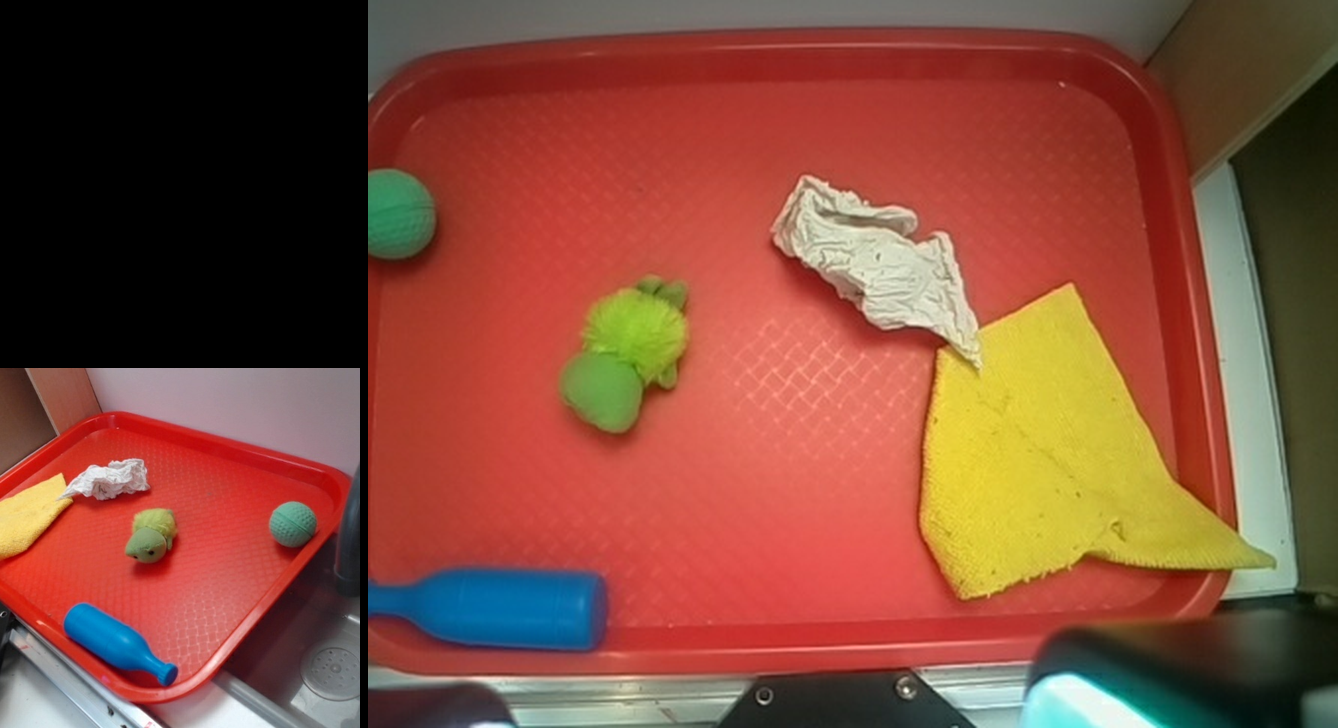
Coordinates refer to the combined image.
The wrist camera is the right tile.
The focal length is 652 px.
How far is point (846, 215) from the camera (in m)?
0.26
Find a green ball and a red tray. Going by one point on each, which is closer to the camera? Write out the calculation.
Green ball: at (389, 215), depth ≈ 27.1 cm
Red tray: at (783, 140), depth ≈ 30.0 cm
Depths: 27.1 < 30.0
Answer: green ball
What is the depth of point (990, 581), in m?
0.27
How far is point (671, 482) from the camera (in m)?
0.28
